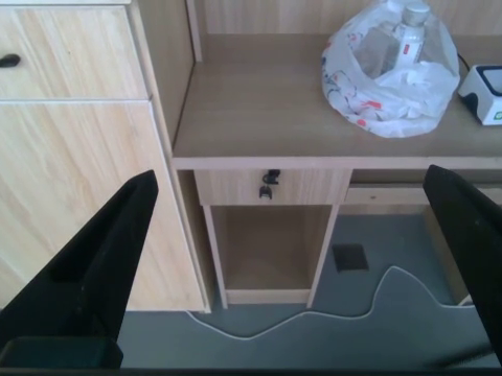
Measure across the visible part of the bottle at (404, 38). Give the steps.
Physical size ≈ 4.5 cm
Edge pixels: (393, 35), (423, 44)
Apparent size = sqrt((423 - 393)^2 + (44 - 35)^2) = 31 px
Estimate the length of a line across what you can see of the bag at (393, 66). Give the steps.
Physical size ≈ 22.2 cm
Edge pixels: (332, 36), (451, 96)
Apparent size = sqrt((451 - 332)^2 + (96 - 36)^2) = 133 px
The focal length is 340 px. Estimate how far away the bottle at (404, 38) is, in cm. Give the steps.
Distance = focal length * physical size / apparent size = 340 * 4.5 / 31 = 49.4 cm
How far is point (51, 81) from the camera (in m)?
0.416
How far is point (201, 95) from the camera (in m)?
0.609
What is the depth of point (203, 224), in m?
0.760
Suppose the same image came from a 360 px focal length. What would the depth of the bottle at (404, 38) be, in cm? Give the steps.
Distance = focal length * physical size / apparent size = 360 * 4.5 / 31 = 52.3 cm
